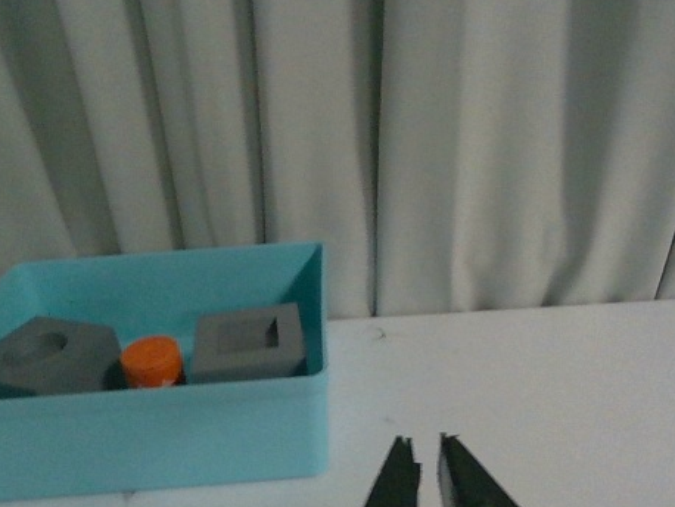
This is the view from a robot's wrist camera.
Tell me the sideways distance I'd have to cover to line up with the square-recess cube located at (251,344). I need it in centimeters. 9.6 to the left
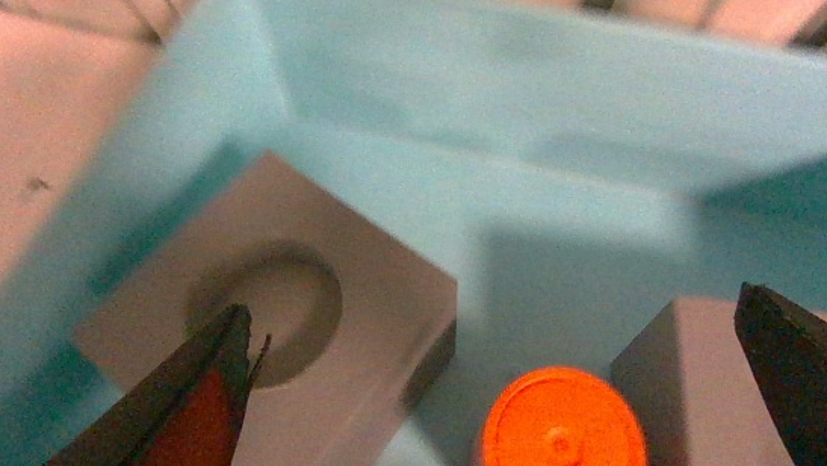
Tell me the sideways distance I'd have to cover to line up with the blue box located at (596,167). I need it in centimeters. 8.1 to the right
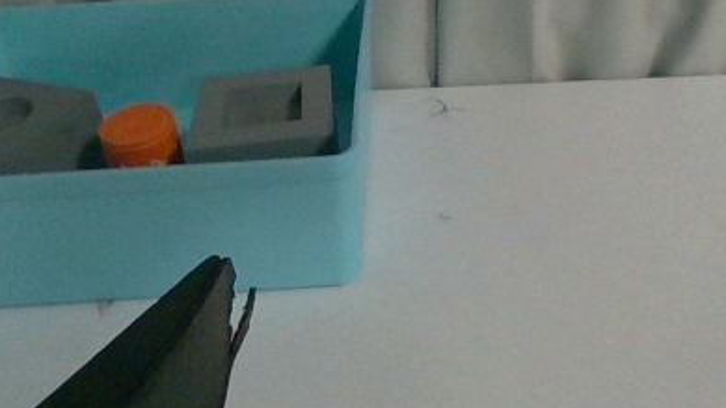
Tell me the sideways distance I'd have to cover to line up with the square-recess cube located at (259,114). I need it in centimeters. 13.0 to the left
